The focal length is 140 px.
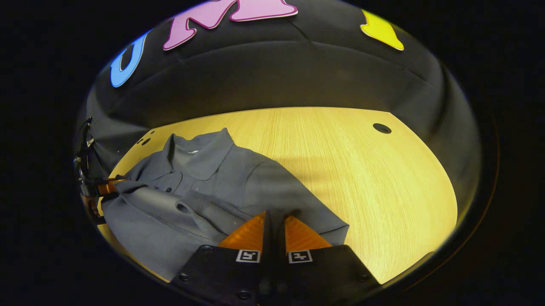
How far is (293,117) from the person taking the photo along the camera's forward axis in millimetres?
339

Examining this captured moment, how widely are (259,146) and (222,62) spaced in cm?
27.1

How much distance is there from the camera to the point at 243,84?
1.058 ft

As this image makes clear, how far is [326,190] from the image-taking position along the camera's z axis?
0.169 metres

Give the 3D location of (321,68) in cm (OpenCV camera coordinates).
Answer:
(12.0, -25.3, 26.2)

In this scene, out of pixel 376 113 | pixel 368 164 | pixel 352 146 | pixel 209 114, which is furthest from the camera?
pixel 209 114

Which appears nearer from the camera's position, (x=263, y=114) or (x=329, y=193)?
(x=329, y=193)

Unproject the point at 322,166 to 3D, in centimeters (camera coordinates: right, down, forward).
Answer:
(7.5, 1.8, 20.2)

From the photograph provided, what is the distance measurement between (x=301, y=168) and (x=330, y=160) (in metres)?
0.052

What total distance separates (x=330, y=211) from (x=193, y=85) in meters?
0.472

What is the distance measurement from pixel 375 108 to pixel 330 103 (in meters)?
0.176

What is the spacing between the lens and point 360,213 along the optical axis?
132mm

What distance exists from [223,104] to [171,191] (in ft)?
1.073

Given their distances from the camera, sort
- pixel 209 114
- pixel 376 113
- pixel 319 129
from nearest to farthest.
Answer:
pixel 319 129 → pixel 376 113 → pixel 209 114

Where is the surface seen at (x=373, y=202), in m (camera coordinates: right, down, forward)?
(0.134, 0.070, 0.137)

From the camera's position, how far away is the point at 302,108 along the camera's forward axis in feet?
1.236

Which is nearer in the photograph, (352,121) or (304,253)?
(304,253)

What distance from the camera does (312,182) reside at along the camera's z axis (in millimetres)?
183

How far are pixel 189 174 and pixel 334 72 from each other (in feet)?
1.388

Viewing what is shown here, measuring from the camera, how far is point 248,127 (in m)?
0.324

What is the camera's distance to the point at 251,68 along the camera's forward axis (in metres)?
0.276

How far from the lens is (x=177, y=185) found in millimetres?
192

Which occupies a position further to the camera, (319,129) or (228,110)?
(228,110)
